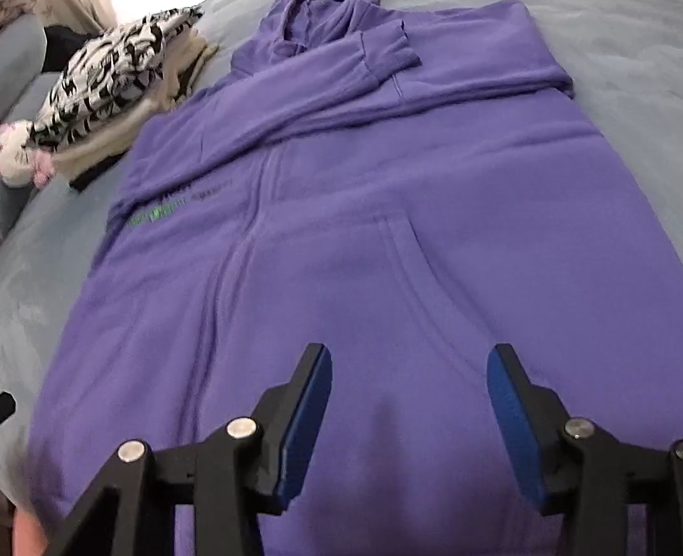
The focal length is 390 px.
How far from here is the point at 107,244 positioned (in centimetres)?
37.3

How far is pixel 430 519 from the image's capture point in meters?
0.12

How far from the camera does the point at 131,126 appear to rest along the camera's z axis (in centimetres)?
50.3

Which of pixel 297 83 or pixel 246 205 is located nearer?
pixel 246 205

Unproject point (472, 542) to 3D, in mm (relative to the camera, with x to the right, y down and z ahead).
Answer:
(41, 95, 110)

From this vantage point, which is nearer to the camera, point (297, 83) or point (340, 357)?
point (340, 357)

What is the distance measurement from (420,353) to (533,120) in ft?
0.59

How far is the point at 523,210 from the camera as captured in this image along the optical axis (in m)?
0.19

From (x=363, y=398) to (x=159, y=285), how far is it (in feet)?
0.67

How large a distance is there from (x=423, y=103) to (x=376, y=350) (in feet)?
0.69

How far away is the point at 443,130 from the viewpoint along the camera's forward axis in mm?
263

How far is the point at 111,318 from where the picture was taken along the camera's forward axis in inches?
11.76

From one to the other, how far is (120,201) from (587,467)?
46.4 centimetres

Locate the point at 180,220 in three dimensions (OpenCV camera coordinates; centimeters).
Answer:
(-14.7, -4.9, 33.0)

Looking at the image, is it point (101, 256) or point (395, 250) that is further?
point (101, 256)

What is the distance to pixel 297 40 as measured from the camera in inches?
18.41

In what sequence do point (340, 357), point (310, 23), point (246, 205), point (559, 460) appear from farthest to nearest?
point (310, 23) > point (246, 205) > point (340, 357) > point (559, 460)

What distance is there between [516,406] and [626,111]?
0.841ft

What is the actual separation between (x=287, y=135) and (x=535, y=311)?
26.8 cm

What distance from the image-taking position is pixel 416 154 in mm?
261

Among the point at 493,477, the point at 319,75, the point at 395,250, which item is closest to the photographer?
the point at 493,477

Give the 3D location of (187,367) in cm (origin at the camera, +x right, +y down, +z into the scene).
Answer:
(-9.3, 5.3, 21.6)

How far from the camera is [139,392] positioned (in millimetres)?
221
